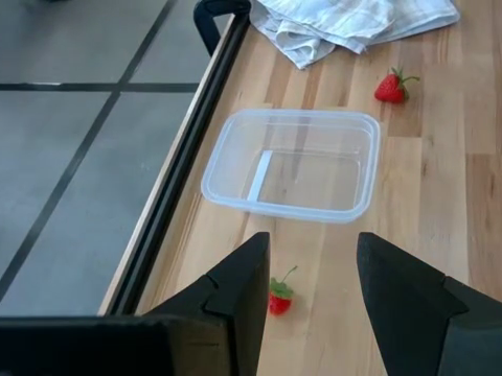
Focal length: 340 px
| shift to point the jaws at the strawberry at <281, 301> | Left 2 cm; down 15 cm. |
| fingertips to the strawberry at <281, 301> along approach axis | 16 cm. |
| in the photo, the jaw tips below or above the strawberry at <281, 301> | Above. |
